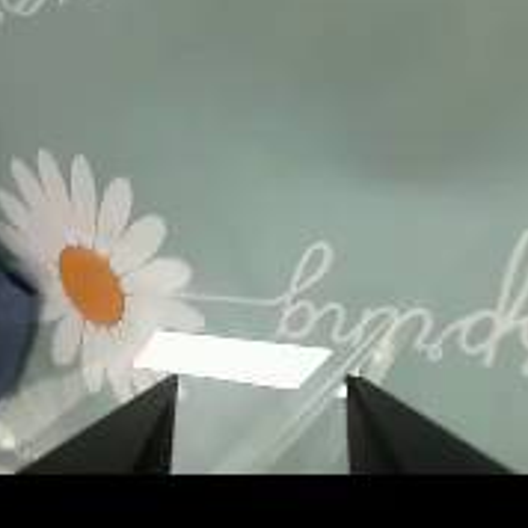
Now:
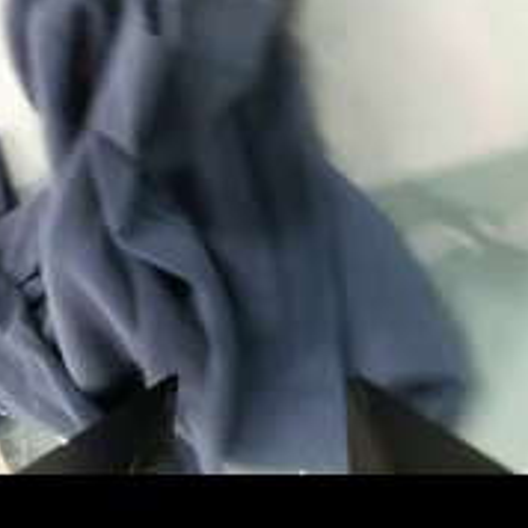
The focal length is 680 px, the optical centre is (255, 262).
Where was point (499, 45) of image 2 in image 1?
out of view
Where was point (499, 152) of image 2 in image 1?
out of view
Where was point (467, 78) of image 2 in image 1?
out of view
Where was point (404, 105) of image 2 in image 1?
out of view
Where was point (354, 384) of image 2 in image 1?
on the gripper
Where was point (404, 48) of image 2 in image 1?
out of view
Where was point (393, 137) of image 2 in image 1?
out of view
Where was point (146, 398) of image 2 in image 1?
on the gripper
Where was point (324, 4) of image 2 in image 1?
out of view
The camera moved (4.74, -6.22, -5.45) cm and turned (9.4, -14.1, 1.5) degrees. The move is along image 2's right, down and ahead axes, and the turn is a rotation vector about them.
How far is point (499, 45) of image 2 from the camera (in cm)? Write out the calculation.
In image 1: out of view, so can't triangulate
Depth by eye: about 16.1 cm
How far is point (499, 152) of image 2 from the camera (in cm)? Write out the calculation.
In image 1: out of view, so can't triangulate
Depth by eye: about 17.0 cm
